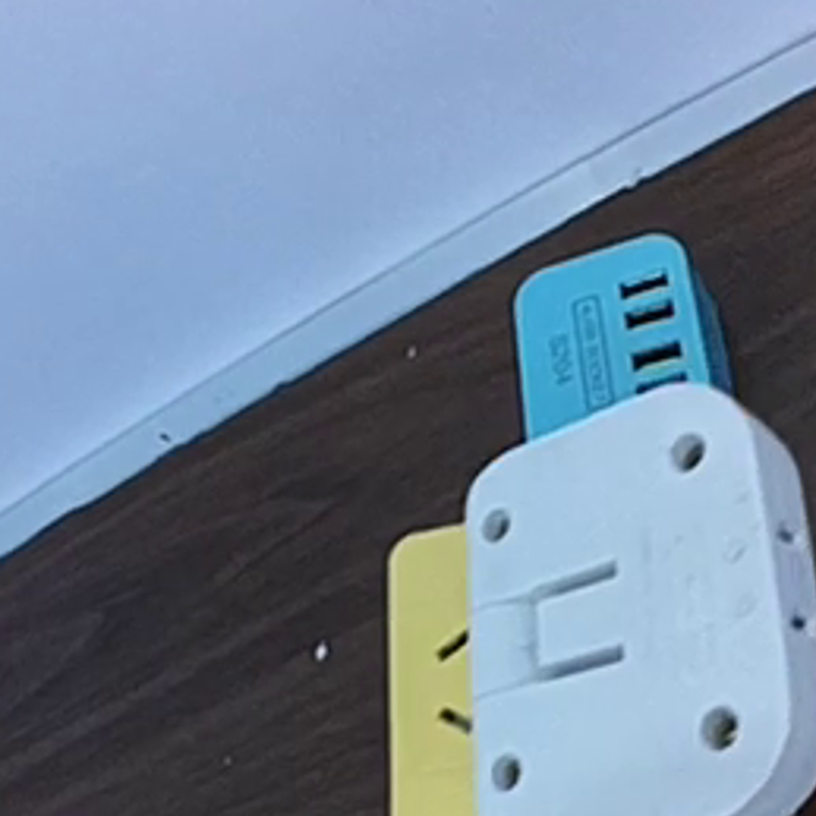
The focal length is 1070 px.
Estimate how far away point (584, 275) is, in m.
0.273
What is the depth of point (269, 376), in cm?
36.9
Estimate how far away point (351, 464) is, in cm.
33.4
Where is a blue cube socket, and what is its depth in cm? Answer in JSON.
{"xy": [612, 322], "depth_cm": 26.3}
